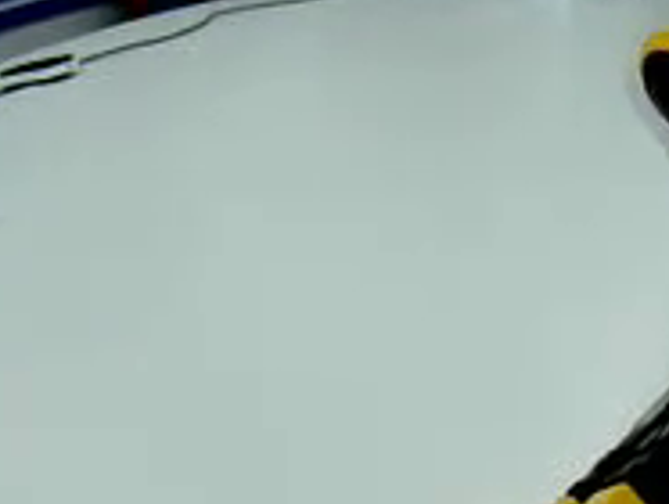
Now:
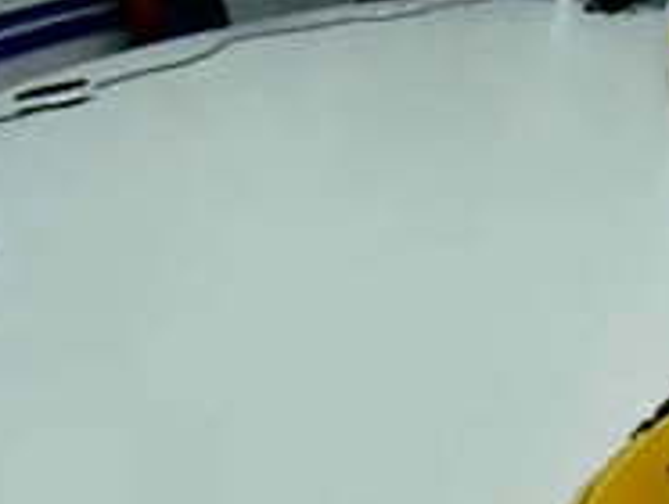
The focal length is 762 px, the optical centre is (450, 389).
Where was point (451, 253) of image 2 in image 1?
[442, 240]
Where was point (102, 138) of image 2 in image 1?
[87, 119]
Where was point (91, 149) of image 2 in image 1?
[76, 131]
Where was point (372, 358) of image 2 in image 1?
[359, 354]
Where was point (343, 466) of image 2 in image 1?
[328, 472]
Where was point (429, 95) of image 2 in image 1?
[421, 71]
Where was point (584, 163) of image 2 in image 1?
[580, 144]
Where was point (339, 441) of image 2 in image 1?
[325, 445]
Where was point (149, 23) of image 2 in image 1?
out of view
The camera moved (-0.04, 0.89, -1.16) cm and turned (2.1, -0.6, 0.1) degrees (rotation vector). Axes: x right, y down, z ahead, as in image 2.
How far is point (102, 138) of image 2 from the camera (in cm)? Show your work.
In image 1: (87, 119)
Lens distortion: too large to triangulate
Estimated depth ≈ 59.0 cm
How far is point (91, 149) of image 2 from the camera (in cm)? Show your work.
In image 1: (76, 131)
Lens distortion: too large to triangulate
Estimated depth ≈ 55.9 cm
